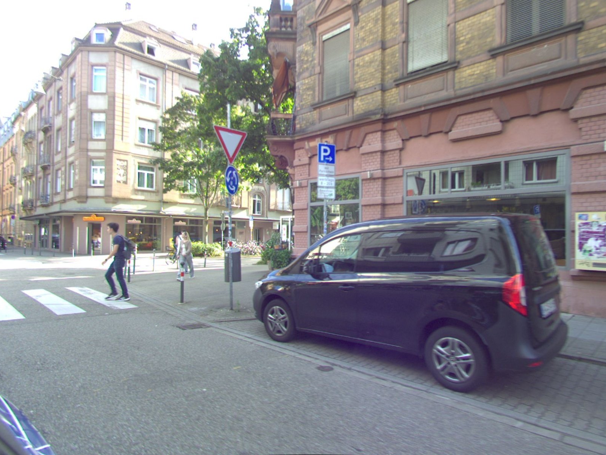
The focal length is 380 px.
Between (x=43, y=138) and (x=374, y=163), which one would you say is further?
(x=43, y=138)

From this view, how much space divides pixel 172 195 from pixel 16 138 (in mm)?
32049

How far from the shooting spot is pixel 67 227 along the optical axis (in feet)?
105

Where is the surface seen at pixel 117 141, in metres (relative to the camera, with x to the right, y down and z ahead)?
(-14.21, -6.45, 29.38)

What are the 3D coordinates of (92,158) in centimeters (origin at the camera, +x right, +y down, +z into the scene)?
(-1605, -511, 2925)

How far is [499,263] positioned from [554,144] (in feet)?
16.8

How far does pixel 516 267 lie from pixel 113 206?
30.6m

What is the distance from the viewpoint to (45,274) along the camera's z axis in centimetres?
1422

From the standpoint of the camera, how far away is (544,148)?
24.2 ft

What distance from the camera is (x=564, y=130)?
721 cm

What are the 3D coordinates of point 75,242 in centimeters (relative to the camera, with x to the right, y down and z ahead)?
(-1736, 110, 2927)

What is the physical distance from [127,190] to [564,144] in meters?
29.3

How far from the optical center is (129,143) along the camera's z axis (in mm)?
29981

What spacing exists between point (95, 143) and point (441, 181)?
86.9ft

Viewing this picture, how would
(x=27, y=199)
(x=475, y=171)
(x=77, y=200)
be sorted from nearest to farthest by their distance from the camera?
(x=475, y=171) → (x=77, y=200) → (x=27, y=199)

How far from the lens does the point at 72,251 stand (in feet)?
97.0

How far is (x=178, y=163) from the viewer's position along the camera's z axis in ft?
89.3

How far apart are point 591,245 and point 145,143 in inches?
1231

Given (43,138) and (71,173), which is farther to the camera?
(43,138)

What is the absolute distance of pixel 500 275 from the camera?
3662 millimetres

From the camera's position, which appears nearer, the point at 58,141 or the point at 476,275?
the point at 476,275

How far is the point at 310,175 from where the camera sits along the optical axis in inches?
465

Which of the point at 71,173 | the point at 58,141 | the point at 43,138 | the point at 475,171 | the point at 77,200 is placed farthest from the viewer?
the point at 43,138
